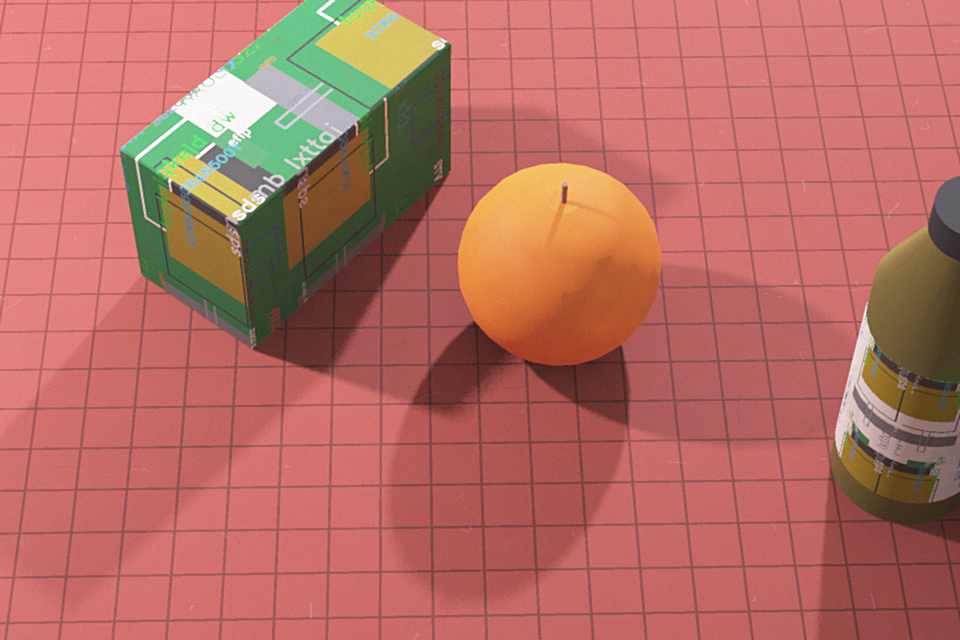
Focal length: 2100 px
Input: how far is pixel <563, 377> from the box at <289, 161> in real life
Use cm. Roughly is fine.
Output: 14
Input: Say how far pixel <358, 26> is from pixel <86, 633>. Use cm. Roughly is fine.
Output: 28
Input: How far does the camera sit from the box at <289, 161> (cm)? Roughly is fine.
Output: 84
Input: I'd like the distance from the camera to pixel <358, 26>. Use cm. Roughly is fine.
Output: 88
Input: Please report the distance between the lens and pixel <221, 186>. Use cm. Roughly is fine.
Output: 83
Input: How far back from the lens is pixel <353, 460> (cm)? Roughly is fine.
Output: 84
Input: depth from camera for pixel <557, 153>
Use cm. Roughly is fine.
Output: 95
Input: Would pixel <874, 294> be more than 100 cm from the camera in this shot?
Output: no
